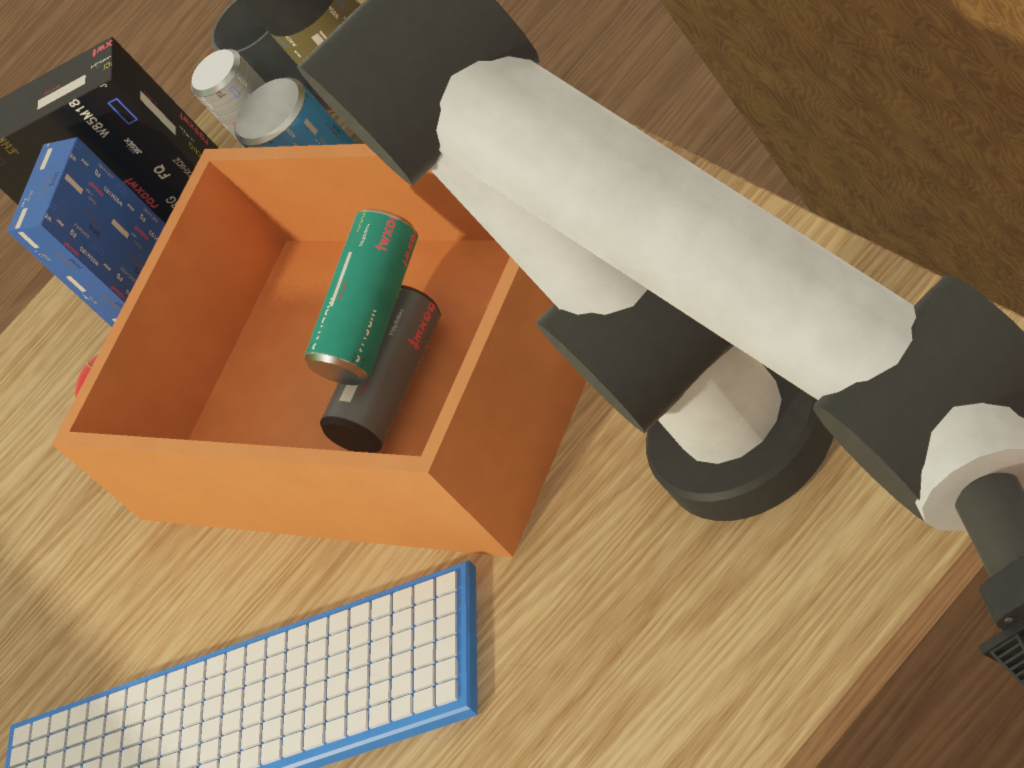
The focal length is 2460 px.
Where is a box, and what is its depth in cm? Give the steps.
Position in the image: (85, 226)
Opposite edges: (31, 174), (139, 273)
Span in pixels = sqrt((139 - 31)**2 + (273 - 174)**2) = 147 px
Actual span ~ 12.8 cm
Distance = focal length * actual span / span in pixels = 2460 * 12.8 / 147 = 214.2 cm
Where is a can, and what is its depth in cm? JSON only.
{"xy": [388, 379], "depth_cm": 195.2}
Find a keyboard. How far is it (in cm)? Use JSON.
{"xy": [284, 691], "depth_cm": 185.5}
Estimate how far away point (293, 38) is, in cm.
209.8
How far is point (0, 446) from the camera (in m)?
2.240
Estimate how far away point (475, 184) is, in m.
1.577
